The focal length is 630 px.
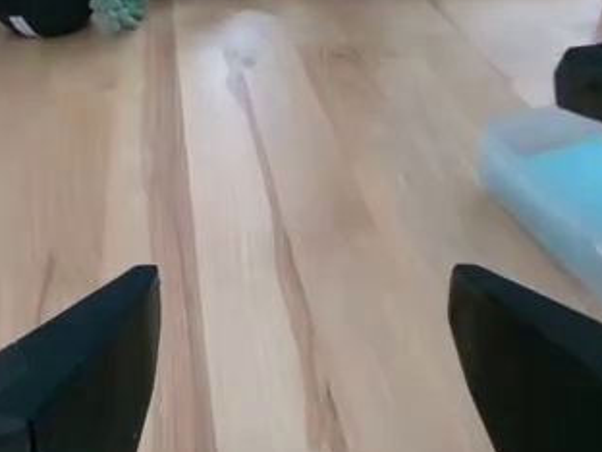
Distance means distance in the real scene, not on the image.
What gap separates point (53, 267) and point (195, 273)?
0.226ft

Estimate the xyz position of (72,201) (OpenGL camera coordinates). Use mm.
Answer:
(-125, 13, -329)

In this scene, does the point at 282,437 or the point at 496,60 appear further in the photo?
the point at 496,60

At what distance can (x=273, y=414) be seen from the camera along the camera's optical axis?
0.798ft

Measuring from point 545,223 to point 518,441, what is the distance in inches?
9.65

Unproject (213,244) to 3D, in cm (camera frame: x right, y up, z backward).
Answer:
(-4.5, -0.9, -31.2)

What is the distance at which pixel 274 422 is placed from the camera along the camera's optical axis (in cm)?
24.1

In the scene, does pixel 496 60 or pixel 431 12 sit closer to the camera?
pixel 496 60

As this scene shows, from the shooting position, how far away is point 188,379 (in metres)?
0.252

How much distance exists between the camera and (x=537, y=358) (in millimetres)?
84

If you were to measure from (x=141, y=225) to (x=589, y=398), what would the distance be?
27.0cm

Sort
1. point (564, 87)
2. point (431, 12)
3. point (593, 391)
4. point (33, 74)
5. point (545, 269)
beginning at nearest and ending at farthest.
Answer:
point (593, 391) < point (564, 87) < point (545, 269) < point (33, 74) < point (431, 12)

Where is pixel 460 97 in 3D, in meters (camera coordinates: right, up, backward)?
(0.109, 0.090, -0.438)

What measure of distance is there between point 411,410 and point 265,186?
0.150m

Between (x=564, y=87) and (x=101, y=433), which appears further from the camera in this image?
(x=564, y=87)

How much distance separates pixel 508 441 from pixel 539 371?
0.015m

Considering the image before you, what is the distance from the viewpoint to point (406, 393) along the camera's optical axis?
255 millimetres

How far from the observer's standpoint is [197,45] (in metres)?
0.480

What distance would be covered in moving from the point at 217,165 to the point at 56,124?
0.114m

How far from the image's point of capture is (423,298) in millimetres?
293

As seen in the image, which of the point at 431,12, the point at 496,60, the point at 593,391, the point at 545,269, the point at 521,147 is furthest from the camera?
the point at 431,12

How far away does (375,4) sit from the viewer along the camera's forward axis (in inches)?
22.09

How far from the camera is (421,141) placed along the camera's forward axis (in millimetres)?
393
